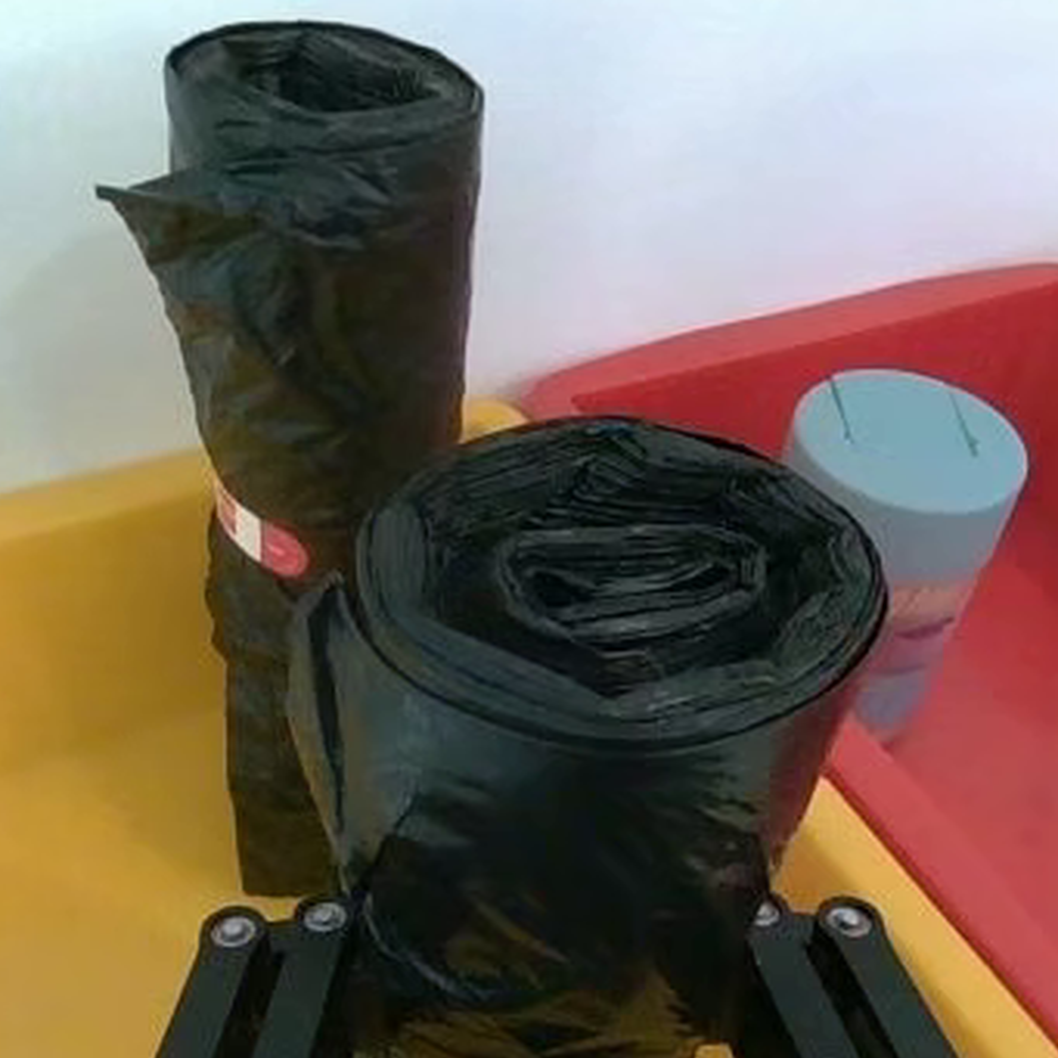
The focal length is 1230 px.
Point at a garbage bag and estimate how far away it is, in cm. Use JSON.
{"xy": [305, 228], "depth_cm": 16.4}
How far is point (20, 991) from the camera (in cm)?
24.8
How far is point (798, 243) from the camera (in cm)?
30.6
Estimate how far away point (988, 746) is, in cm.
31.2
